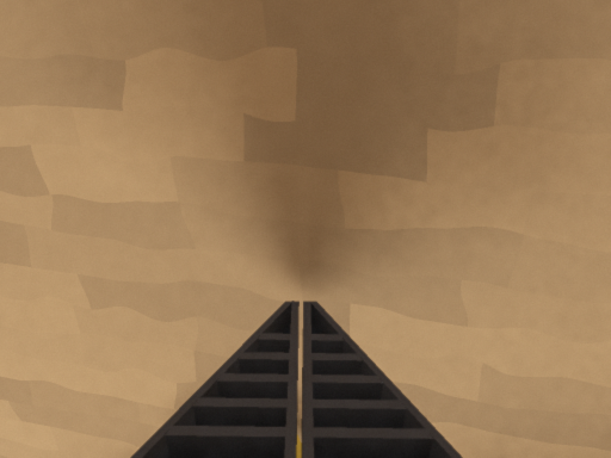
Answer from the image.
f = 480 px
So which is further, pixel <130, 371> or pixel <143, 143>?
Pixel <130, 371>, I'd say.
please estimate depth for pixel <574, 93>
Around 8.8 cm.
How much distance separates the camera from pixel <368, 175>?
Pixel <368, 175> sits about 10.3 cm away.
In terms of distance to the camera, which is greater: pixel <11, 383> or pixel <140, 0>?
Pixel <11, 383>.
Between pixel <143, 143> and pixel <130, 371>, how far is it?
Looks like 7.6 cm.
